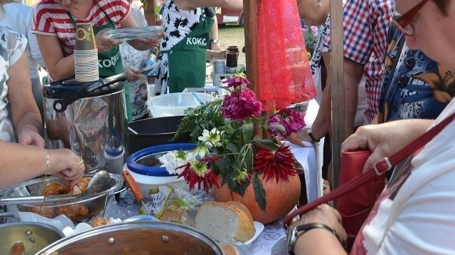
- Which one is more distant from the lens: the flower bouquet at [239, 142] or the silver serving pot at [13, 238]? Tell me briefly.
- The flower bouquet.
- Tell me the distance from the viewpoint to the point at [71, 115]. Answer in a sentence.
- I'd estimate 2.01 metres.
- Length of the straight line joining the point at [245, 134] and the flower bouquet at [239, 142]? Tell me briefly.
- ~0.03 metres
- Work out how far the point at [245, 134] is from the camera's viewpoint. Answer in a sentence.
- I'd say 1.84 metres.
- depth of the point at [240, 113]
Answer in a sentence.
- Its depth is about 1.86 metres.
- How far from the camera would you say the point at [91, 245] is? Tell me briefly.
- 1.51 metres or so.
